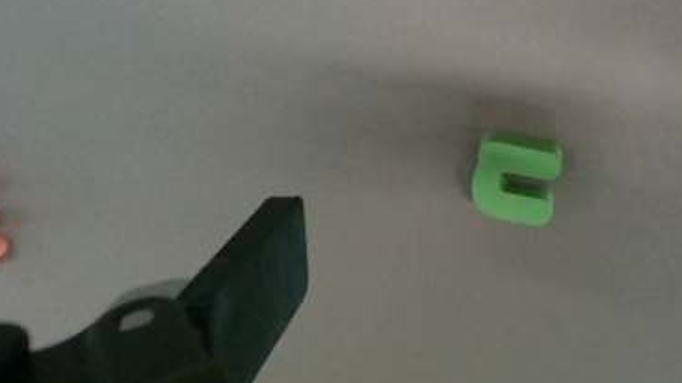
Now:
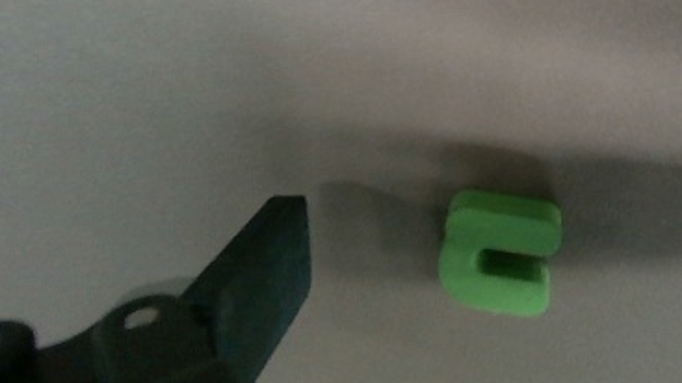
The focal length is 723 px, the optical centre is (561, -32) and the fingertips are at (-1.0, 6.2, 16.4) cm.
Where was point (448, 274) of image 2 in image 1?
[477, 191]
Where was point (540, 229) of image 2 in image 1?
[546, 159]
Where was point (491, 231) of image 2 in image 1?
[509, 159]
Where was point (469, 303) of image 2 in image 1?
[491, 212]
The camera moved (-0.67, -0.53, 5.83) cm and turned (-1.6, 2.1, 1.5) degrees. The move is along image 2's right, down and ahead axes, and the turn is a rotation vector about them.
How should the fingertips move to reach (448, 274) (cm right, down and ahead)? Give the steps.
Match in image 1: (477, 191)
Lens distortion: small
With the camera's turn undone = (477, 191) rotated by (1.6, -2.1, -1.5) degrees = (456, 173)
Disparity in y = 173 - 274 = -101 px
Pixels from centre = 173 - (-32) = 205 px
Depth = (focal length · move down - pixels from centre · move ahead) / disparity = (723 · (-0.53) - 205 · 5.83) / (-101) = (-383.19 - 1195.15) / (-101) = -1578.34 / (-101) = 15.6 cm
Right of the camera = (x - centre x) · depth / focal length = (448 - 561) · 15.6 / 723 = -2.4 cm
Down from the camera = (y - centre y) · depth / focal length = (274 - (-32)) · 15.6 / 723 = 6.6 cm
Offset = (right, down, depth) - fingertips = (-2.4, 6.6, 15.6) - (-1.0, 6.2, 16.4) = (-1.4, 0.4, -0.8) cm
Is that point where the fingertips would close? yes
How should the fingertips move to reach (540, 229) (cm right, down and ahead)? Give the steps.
Match in image 1: (546, 159)
Lens distortion: small
With the camera's turn undone = (546, 159) rotated by (1.6, -2.1, -1.5) degrees = (524, 138)
Disparity in y = 138 - 229 = -91 px
Pixels from centre = 138 - (-32) = 170 px
Depth = (focal length · move down - pixels from centre · move ahead) / disparity = (723 · (-0.53) - 170 · 5.83) / (-91) = (-383.19 - 991.1) / (-91) = -1374.29 / (-91) = 15.1 cm
Right of the camera = (x - centre x) · depth / focal length = (540 - 561) · 15.1 / 723 = -0.4 cm
Down from the camera = (y - centre y) · depth / focal length = (229 - (-32)) · 15.1 / 723 = 5.5 cm
Offset = (right, down, depth) - fingertips = (-0.4, 5.5, 15.1) - (-1.0, 6.2, 16.4) = (0.6, -0.7, -1.3) cm
Is that point where the fingertips would close? yes
